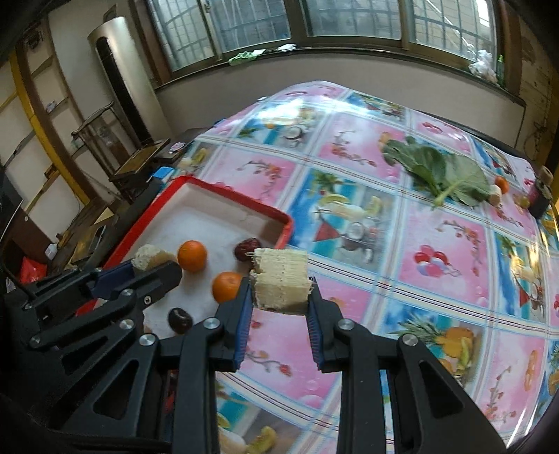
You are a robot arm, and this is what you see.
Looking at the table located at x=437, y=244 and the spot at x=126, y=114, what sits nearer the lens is the table located at x=437, y=244.
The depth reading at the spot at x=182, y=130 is 1650 mm.
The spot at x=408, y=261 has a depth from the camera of 194 mm.
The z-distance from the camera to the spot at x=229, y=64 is 1057 mm.
